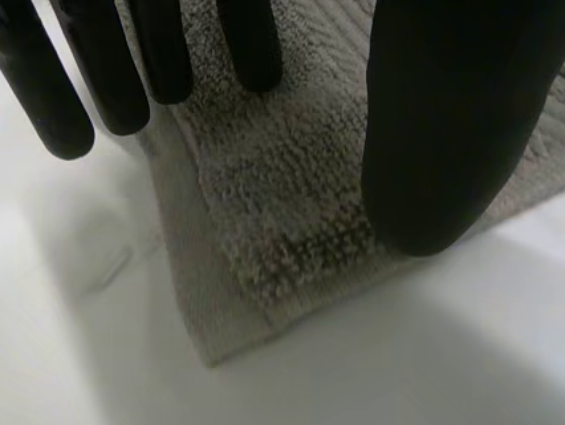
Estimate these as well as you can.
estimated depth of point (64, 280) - 6.0 in
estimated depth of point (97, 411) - 4.8 in
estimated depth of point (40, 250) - 6.6 in
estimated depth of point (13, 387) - 5.2 in
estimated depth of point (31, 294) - 6.1 in
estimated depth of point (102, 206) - 6.7 in
